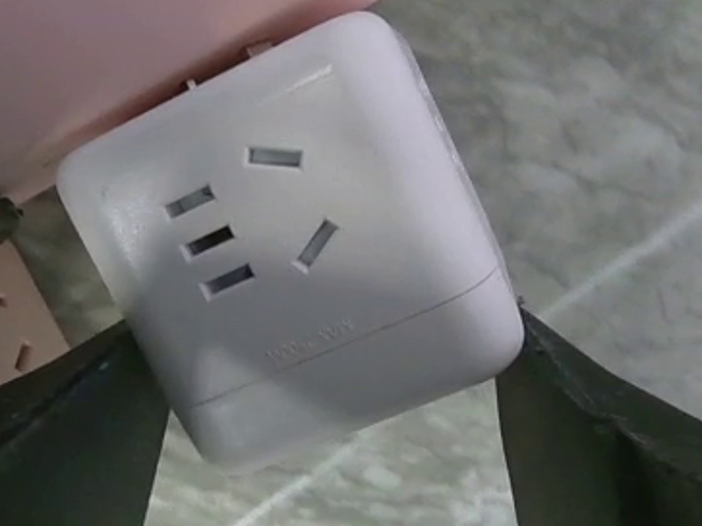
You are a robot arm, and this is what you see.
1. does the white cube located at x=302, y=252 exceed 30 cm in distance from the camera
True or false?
false
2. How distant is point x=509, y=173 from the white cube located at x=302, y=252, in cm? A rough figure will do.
Best guess: 7 cm.
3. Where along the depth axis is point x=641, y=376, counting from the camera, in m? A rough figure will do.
It's about 0.19 m away.
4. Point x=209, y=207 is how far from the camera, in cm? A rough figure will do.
11 cm.
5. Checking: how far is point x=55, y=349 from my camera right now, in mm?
Approximately 178 mm.
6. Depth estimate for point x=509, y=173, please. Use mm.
Its depth is about 167 mm.
